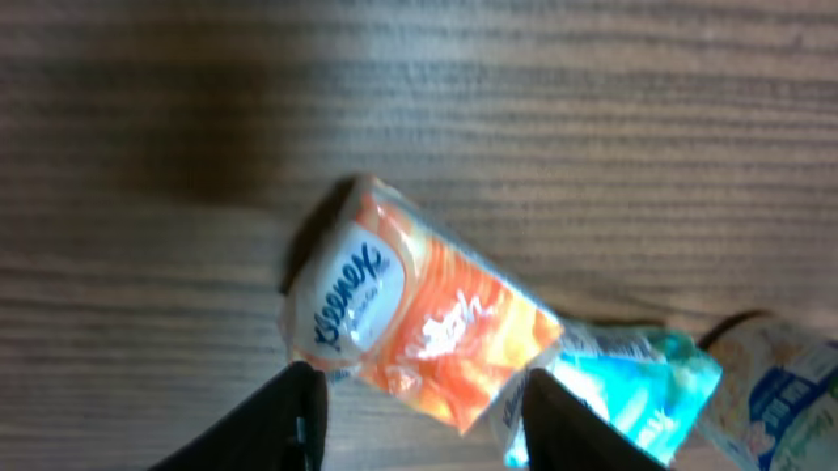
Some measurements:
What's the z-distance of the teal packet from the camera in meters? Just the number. 0.141
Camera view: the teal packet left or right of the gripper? right
